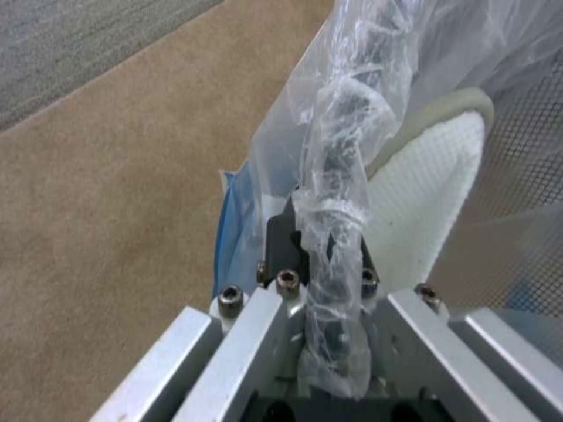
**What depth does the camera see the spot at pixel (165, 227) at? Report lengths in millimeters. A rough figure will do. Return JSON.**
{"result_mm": 477}

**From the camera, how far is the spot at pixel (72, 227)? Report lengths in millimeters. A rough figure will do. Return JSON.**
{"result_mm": 437}

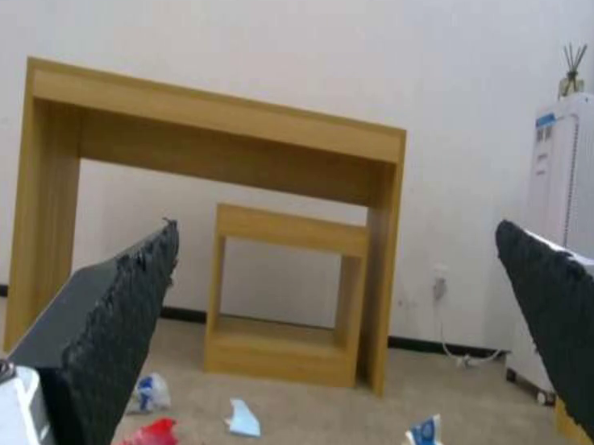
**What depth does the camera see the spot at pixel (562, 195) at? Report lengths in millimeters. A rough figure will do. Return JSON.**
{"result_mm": 1586}

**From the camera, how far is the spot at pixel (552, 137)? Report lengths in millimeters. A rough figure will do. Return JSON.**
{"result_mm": 1671}

